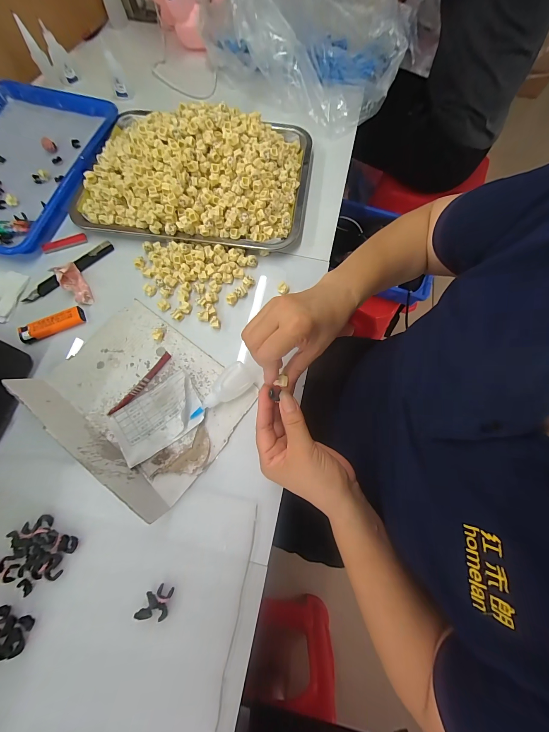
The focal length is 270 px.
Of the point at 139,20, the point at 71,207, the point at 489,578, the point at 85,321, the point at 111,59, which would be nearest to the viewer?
the point at 489,578

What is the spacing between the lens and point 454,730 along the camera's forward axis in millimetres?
197

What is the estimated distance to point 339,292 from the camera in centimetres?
27.0

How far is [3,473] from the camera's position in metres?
0.32

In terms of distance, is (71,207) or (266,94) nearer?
(71,207)

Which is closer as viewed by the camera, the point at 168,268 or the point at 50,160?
the point at 168,268

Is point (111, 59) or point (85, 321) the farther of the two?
point (111, 59)

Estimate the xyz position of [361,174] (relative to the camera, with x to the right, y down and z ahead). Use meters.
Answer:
(0.384, -0.848, 1.203)

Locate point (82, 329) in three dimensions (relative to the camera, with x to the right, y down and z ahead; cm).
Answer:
(-26.8, -5.1, 37.9)

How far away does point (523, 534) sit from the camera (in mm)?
158

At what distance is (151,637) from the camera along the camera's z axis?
26.7 cm

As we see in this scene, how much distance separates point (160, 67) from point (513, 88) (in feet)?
2.55

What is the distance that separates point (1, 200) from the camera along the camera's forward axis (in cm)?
43.2

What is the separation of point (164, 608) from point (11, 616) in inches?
6.09

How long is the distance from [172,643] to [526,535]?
0.32 meters

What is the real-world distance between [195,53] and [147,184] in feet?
1.50

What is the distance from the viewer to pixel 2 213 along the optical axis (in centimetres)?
42.6

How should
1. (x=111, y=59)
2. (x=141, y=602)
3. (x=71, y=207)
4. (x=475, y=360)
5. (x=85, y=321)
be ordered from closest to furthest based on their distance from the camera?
(x=475, y=360) → (x=141, y=602) → (x=85, y=321) → (x=71, y=207) → (x=111, y=59)

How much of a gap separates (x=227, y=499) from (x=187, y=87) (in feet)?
2.42

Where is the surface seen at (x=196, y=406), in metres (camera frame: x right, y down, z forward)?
(-0.095, 0.050, 0.333)

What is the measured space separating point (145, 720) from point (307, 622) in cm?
76.9

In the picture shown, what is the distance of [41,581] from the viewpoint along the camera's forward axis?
0.28 m

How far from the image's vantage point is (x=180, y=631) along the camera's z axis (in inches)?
10.58
